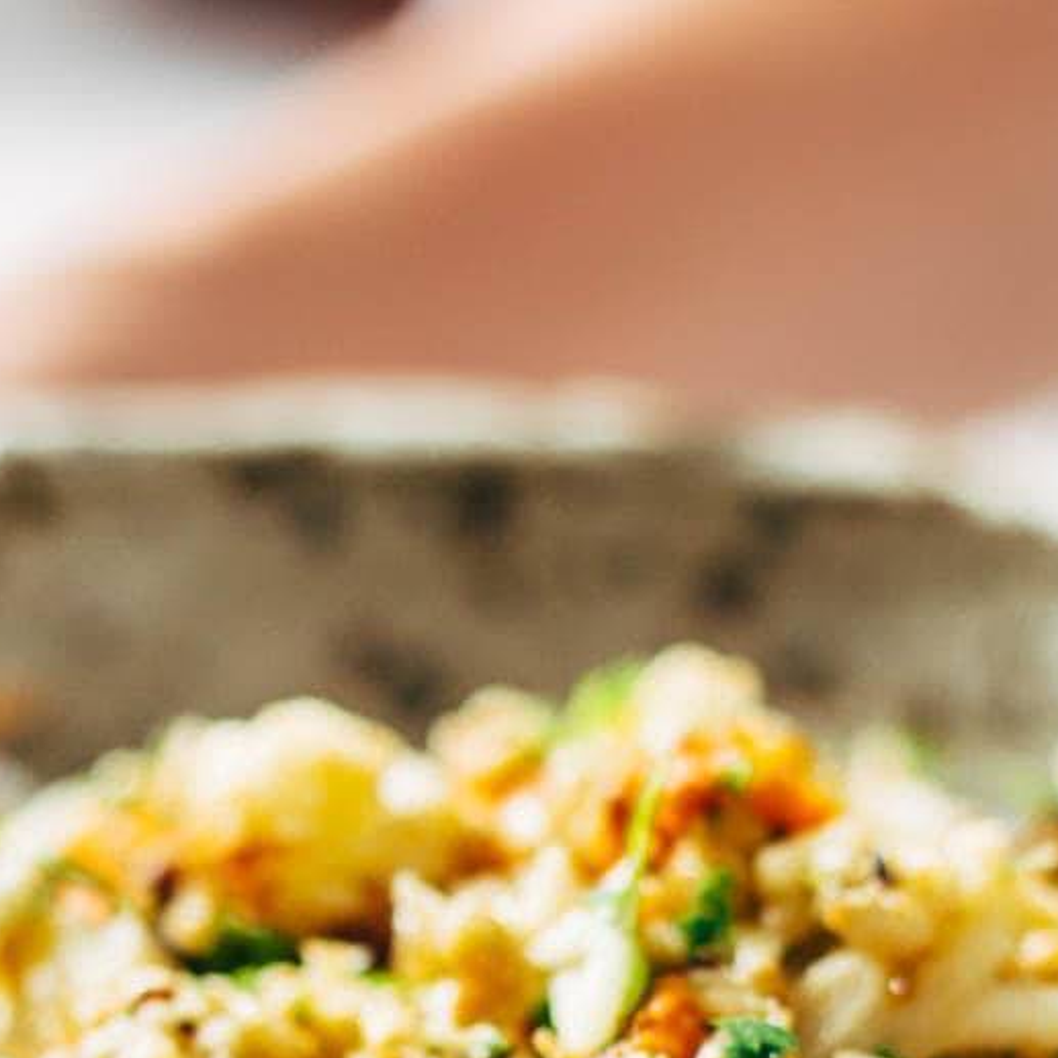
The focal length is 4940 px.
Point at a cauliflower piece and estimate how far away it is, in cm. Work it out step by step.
Position in the image: (303, 813)
Edges: (152, 780), (453, 846)
Apparent span = sqrt((453 - 152)**2 + (846 - 780)**2) = 308 px
Physical span ~ 2.3 cm
Distance = focal length * physical span / apparent span = 4940 * 2.3 / 308 = 36.9 cm
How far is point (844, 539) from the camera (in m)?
0.433
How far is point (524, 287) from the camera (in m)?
0.547
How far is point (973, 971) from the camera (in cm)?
34.8
